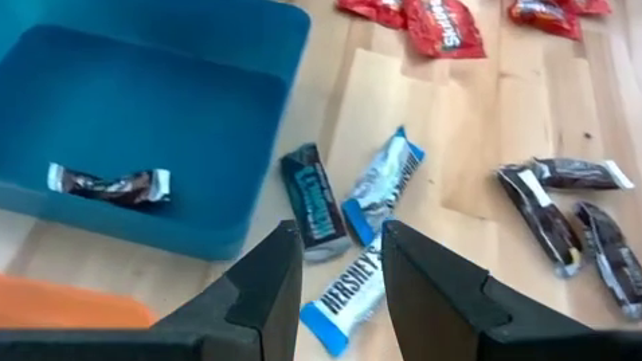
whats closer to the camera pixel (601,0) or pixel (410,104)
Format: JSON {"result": "pixel (410,104)"}
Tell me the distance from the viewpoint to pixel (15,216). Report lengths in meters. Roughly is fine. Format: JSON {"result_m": 0.28}
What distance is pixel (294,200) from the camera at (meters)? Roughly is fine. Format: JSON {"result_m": 0.30}
